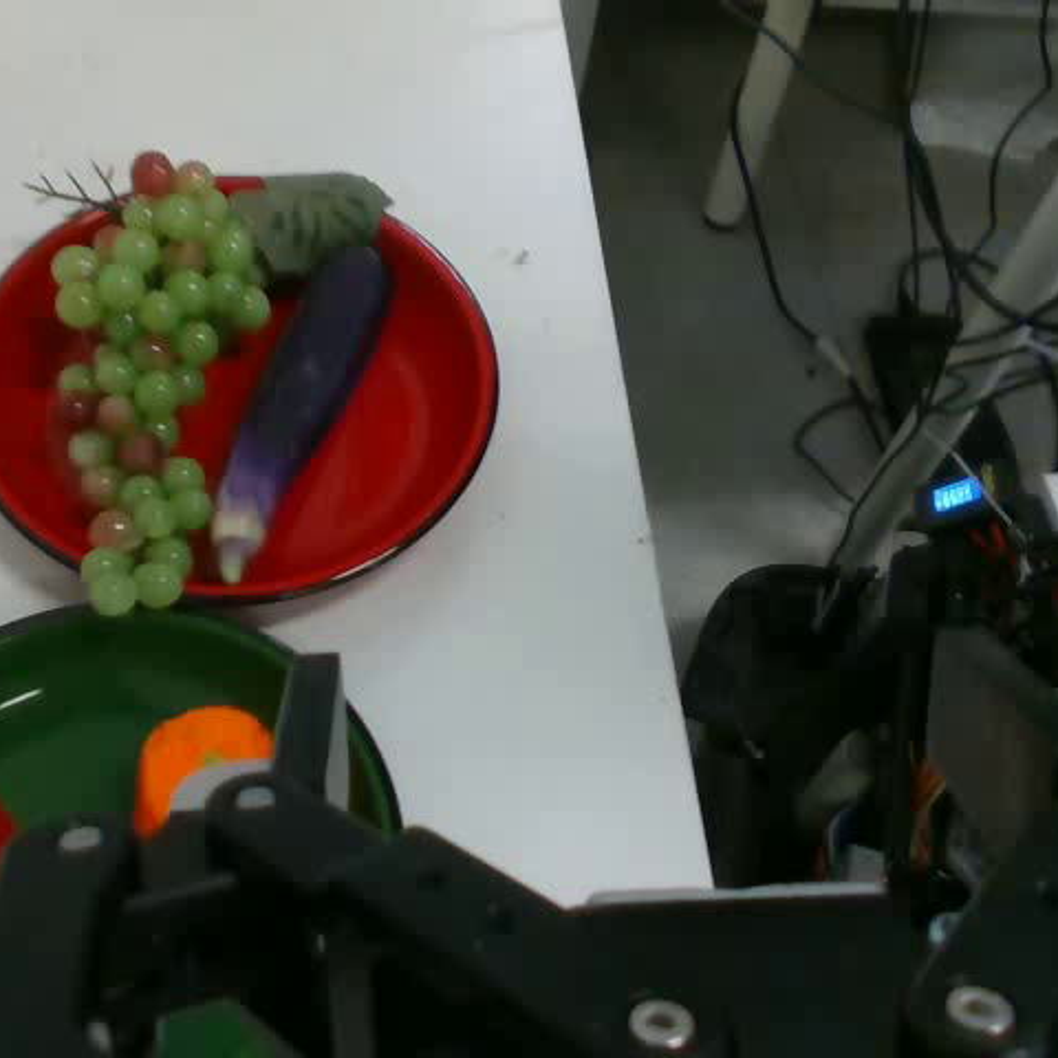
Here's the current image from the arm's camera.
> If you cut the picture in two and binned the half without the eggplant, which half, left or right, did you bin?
right
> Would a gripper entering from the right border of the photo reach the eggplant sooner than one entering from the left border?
no
